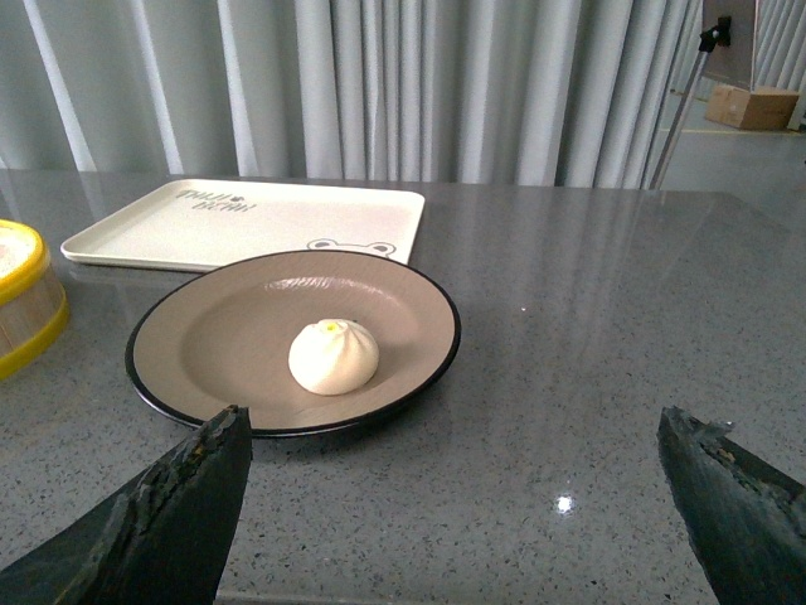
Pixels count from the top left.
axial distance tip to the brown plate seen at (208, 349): 22.0 cm.
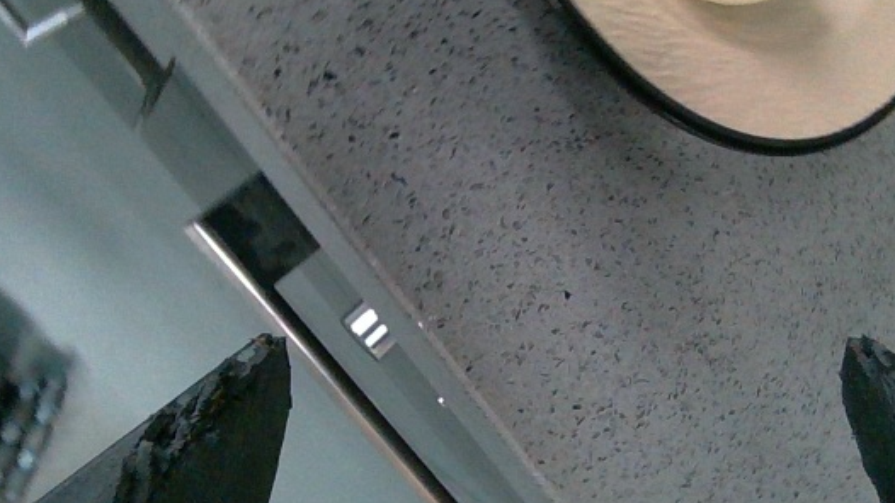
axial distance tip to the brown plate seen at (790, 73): 12.3 cm.
